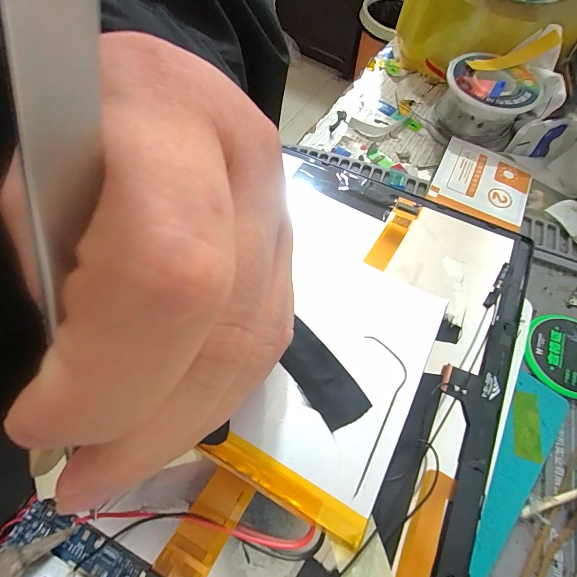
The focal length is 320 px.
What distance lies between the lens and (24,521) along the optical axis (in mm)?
101

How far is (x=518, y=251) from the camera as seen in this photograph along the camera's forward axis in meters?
0.15

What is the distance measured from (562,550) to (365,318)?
0.11 meters

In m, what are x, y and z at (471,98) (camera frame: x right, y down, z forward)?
(0.103, -0.107, 0.180)

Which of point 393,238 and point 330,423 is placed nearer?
point 330,423

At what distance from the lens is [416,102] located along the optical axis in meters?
0.22

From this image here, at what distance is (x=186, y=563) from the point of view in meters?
0.10

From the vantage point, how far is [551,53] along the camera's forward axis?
0.20 m

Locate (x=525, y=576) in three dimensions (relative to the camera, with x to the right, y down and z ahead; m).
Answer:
(0.083, 0.101, 0.112)

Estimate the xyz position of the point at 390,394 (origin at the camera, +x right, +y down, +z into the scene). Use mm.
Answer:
(38, 39, 118)

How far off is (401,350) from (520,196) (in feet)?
0.41

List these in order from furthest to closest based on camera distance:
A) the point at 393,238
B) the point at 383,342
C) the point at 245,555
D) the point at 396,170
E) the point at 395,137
the point at 395,137 → the point at 396,170 → the point at 393,238 → the point at 383,342 → the point at 245,555

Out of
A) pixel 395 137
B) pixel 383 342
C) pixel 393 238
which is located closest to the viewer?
pixel 383 342

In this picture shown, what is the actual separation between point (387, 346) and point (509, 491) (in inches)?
2.59

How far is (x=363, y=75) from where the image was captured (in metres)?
0.23

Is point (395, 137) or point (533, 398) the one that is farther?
point (395, 137)

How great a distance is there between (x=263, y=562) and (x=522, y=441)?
0.10 meters

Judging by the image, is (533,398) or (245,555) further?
(533,398)

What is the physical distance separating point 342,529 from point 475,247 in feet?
0.42

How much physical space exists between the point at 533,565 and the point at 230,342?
0.14m

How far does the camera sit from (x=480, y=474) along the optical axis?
108 mm

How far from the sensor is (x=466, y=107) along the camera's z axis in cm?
18.6

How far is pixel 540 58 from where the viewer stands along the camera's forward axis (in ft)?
0.65
